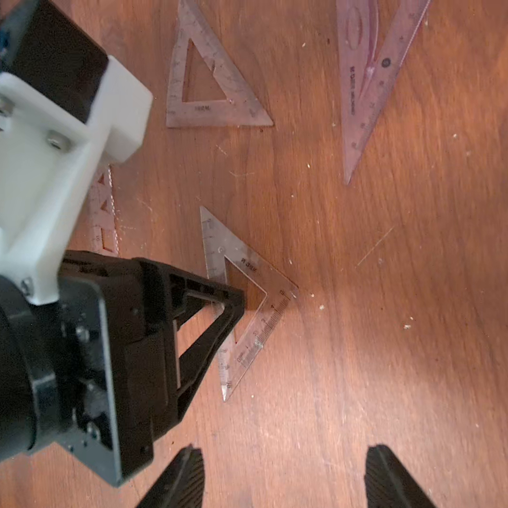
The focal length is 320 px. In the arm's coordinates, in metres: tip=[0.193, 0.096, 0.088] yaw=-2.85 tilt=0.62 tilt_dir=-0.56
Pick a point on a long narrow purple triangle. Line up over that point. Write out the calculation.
Long narrow purple triangle: at (369, 89)
Spot straight below the gripper: (357, 387)
Offset right in the picture ≈ 0.006 m
Offset up in the picture ≈ 0.140 m
Picture right, in the arm's axes = (cos(yaw), sin(yaw)) = (cos(-2.85), sin(-2.85)) = (-0.958, -0.287)
Picture up, in the arm's axes = (-sin(yaw), cos(yaw)) = (0.287, -0.958)
Move = offset right × picture right + offset up × picture up = 0.006 × (-0.958, -0.287) + 0.140 × (0.287, -0.958) = (0.034, -0.136) m
Goal = tip + move = (0.193, 0.096) + (0.034, -0.136) = (0.227, -0.040) m
Distance to move = √(0.034² + (-0.136)²) = 0.140 m
Lined up already (within 0.02 m)? 0.140 ≥ 0.02, so no
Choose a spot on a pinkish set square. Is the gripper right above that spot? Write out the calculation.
Pinkish set square: at (214, 107)
Spot straight below the gripper: (357, 387)
Offset right in the picture ≈ -0.091 m
Offset up in the picture ≈ 0.152 m
Picture right, in the arm's axes = (cos(yaw), sin(yaw)) = (cos(-2.85), sin(-2.85)) = (-0.958, -0.287)
Picture up, in the arm's axes = (-sin(yaw), cos(yaw)) = (0.287, -0.958)
Move = offset right × picture right + offset up × picture up = -0.091 × (-0.958, -0.287) + 0.152 × (0.287, -0.958) = (0.131, -0.119) m
Goal = tip + move = (0.193, 0.096) + (0.131, -0.119) = (0.324, -0.023) m
Distance to move = √(0.131² + (-0.119)²) = 0.177 m
Lined up (within 0.02 m)? 0.177 ≥ 0.02, so no
